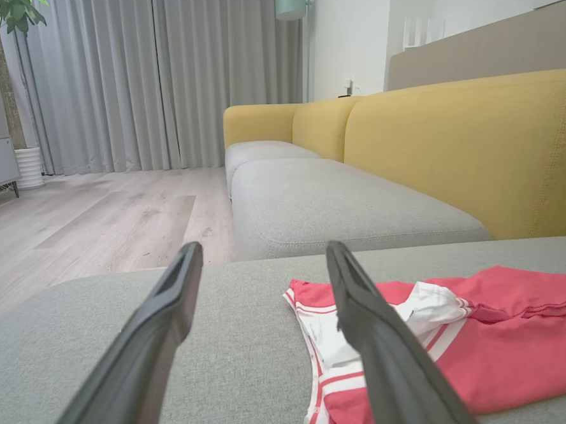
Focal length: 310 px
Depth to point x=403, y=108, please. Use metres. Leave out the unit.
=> 1.16
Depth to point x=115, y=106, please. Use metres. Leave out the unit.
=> 3.28
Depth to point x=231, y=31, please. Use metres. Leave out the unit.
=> 3.32
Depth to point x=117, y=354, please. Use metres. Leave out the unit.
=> 0.06
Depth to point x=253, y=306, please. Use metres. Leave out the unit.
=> 0.34
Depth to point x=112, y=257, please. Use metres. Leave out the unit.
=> 1.32
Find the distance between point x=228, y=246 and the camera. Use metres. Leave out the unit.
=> 1.44
